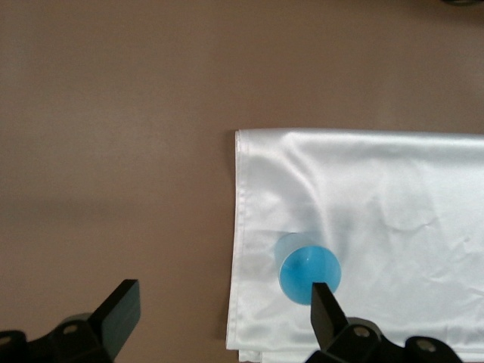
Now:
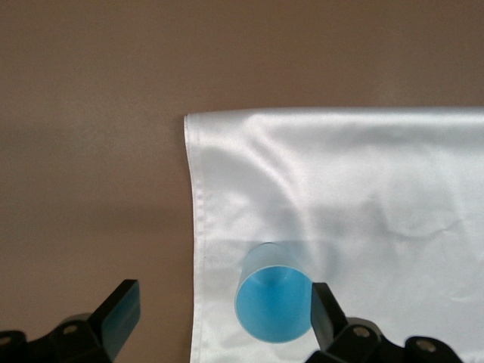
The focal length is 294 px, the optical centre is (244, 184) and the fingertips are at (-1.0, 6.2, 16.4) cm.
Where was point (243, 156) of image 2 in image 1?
[281, 164]
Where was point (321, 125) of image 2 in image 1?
[338, 142]
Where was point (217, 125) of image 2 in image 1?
[262, 139]
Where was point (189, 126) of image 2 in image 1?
[241, 139]
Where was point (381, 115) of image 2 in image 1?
[382, 136]
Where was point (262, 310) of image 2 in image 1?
[288, 288]
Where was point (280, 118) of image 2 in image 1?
[308, 136]
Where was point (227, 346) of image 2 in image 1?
[257, 318]
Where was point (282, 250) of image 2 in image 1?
[305, 239]
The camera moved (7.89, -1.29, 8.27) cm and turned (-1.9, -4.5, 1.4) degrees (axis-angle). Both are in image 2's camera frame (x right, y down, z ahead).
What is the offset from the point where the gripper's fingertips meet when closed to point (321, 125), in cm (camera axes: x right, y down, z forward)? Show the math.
Same point in image 1: (338, 142)
Lens distortion: small
With the camera's turn undone = (338, 142) rotated by (1.9, 4.5, -1.4) degrees = (364, 128)
Disparity in x = 364 - 321 = 43 px
Pixels from centre = 364 - 244 = 120 px
Depth = (focal length · move right - pixels from centre · move ahead) / disparity = (294 · 7.89 - 120 · 8.27) / 43 = (2319.66 - 992.4) / 43 = 1327.26 / 43 = 30.9 cm
Right of the camera = (x - centre x) · depth / focal length = (321 - 244) · 30.9 / 294 = 8.1 cm
Down from the camera = (y - centre y) · depth / focal length = (125 - 184) · 30.9 / 294 = -6.2 cm
From the fingertips = (right, down, depth) - fingertips = (8.1, -6.2, 30.9) - (-1.0, 6.2, 16.4) = (9.1, -12.4, 14.5) cm
Is that point where the fingertips would close? no
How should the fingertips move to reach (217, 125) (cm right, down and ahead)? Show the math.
Same point in image 1: (262, 139)
Lens distortion: small
With the camera's turn undone = (262, 139) rotated by (1.9, 4.5, -1.4) degrees = (284, 128)
Disparity in x = 284 - 217 = 67 px
Pixels from centre = 284 - 244 = 40 px
Depth = (focal length · move right - pixels from centre · move ahead) / disparity = (294 · 7.89 - 40 · 8.27) / 67 = (2319.66 - 330.8) / 67 = 1988.86 / 67 = 29.7 cm
Right of the camera = (x - centre x) · depth / focal length = (217 - 244) · 29.7 / 294 = -2.7 cm
Down from the camera = (y - centre y) · depth / focal length = (125 - 184) · 29.7 / 294 = -6.0 cm
From the fingertips = (right, down, depth) - fingertips = (-2.7, -6.0, 29.7) - (-1.0, 6.2, 16.4) = (-1.7, -12.2, 13.3) cm
Is that point where the fingertips would close? no
